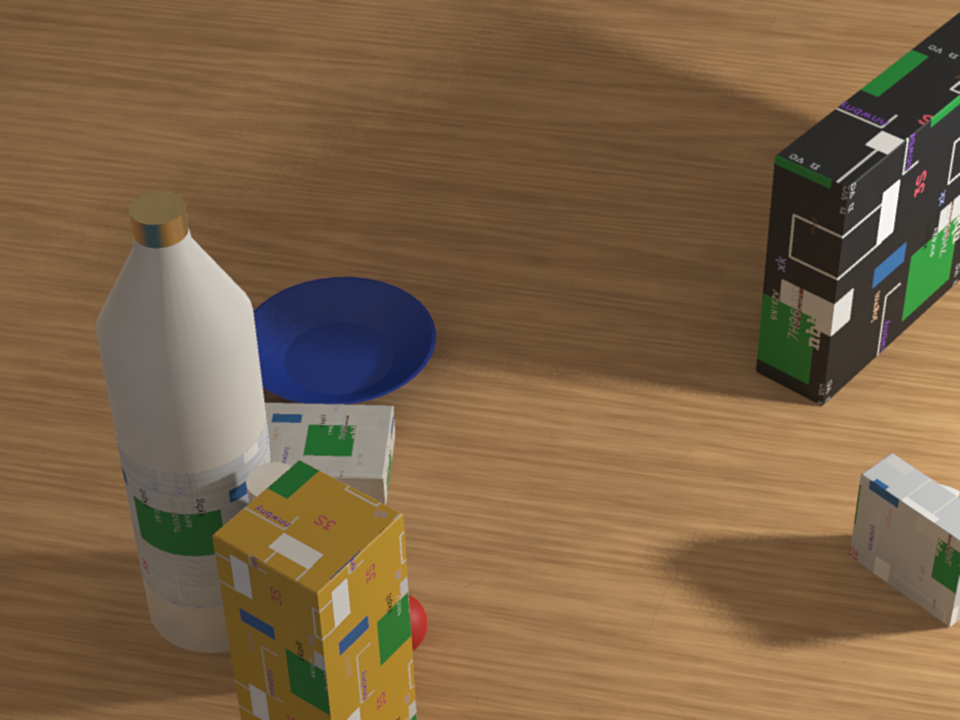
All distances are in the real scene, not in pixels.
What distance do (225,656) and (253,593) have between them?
0.227 meters

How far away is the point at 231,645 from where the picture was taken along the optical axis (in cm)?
109.9

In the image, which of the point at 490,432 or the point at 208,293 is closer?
the point at 208,293

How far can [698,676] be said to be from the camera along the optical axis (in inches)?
49.06

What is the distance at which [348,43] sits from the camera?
1.793 m

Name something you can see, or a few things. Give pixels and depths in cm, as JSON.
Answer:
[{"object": "bottle", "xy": [181, 413], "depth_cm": 113.7}]

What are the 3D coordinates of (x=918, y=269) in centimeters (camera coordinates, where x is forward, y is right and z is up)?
(145.3, 31.1, 6.4)

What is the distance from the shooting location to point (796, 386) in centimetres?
143.3

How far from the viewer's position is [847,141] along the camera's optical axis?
134.0 centimetres

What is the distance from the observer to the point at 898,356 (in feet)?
4.804

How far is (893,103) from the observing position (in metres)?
1.372

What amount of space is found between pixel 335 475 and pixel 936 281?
0.471m

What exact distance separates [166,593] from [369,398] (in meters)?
0.233

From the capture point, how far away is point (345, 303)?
1505mm

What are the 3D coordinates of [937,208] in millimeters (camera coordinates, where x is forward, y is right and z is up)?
(1432, 320, 106)

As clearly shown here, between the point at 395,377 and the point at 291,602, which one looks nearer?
the point at 291,602

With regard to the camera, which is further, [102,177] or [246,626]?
[102,177]

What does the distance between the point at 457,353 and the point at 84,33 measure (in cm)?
55.4
